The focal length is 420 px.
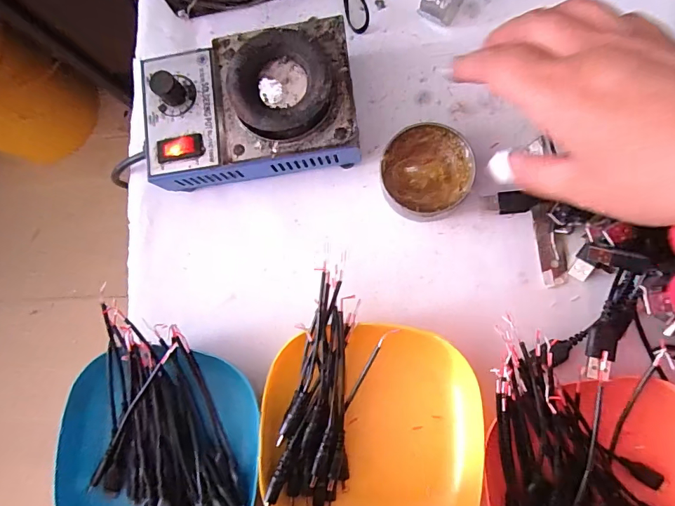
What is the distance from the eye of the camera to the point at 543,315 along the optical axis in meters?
0.29

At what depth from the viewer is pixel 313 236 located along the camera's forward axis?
31.9cm

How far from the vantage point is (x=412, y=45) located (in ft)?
1.07

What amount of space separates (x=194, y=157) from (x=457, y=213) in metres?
0.19

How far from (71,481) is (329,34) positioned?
14.12 inches

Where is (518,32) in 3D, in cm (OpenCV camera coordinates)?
(9.1, -11.1, 21.1)

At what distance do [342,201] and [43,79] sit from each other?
31.30 inches

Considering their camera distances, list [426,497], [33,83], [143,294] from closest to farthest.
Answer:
1. [426,497]
2. [143,294]
3. [33,83]

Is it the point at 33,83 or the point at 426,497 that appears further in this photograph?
the point at 33,83

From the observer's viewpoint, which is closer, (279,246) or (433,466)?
(433,466)

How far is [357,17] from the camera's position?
33.0 cm

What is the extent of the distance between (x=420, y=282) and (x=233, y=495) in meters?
0.20

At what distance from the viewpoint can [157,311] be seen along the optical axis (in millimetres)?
330

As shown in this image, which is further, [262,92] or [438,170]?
[438,170]

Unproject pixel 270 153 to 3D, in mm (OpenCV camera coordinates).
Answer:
(-45, -67, 283)

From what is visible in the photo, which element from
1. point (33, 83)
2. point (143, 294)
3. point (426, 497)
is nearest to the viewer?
point (426, 497)

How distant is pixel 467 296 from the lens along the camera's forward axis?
0.29 metres

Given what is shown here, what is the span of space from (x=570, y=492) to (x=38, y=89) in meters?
1.02

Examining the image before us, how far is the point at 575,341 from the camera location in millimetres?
272

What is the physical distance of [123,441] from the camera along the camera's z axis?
0.30 metres

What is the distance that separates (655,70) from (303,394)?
0.25 metres

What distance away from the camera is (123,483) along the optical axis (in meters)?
0.30

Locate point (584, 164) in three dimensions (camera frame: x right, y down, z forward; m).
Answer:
(0.108, -0.039, 0.182)
